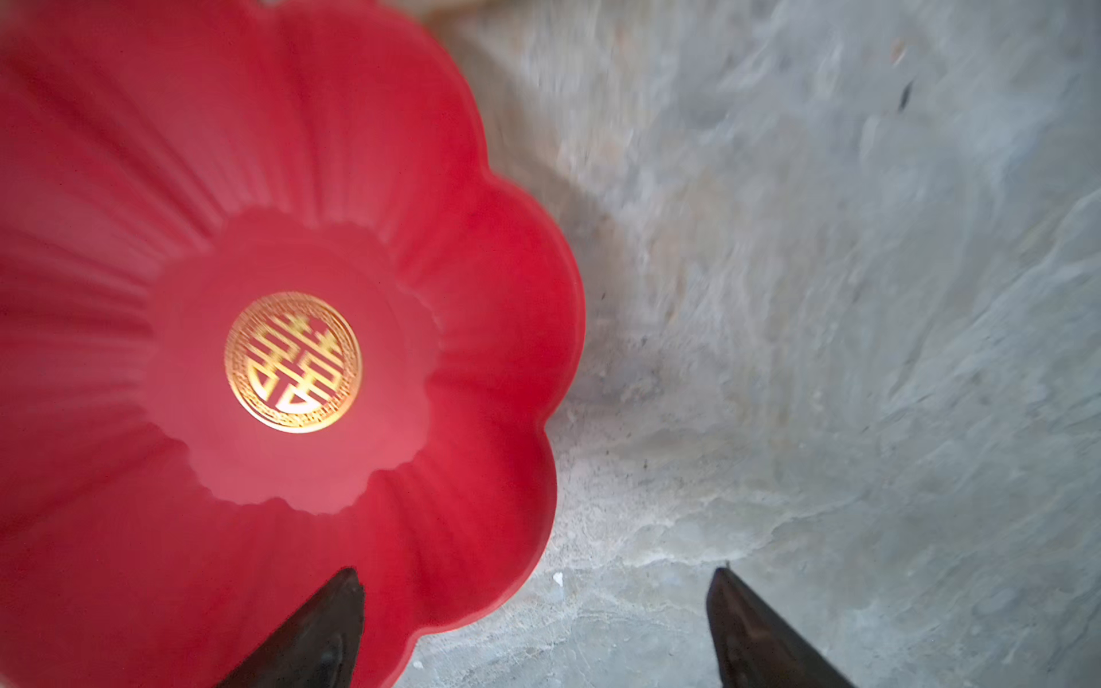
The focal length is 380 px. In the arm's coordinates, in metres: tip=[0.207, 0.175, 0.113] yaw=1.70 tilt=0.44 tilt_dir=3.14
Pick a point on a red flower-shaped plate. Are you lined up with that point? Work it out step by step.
Red flower-shaped plate: pixel (417, 179)
Going straight down, the gripper lands at: (517, 502)
Error right in the picture ≈ -0.041 m
Error up in the picture ≈ 0.122 m
Picture right, in the arm's axes = (cos(yaw), sin(yaw)) = (cos(1.70), sin(1.70)) = (-0.129, 0.992)
Picture up, in the arm's axes = (-sin(yaw), cos(yaw)) = (-0.992, -0.129)
Move = error right × picture right + error up × picture up = -0.041 × (-0.129, 0.992) + 0.122 × (-0.992, -0.129) = (-0.116, -0.056) m
New position = tip + move = (0.207, 0.175) + (-0.116, -0.056) = (0.091, 0.119) m
Distance to move = √((-0.116)² + (-0.056)²) = 0.129 m
Lined up (within 0.02 m)? 0.129 ≥ 0.02, so no
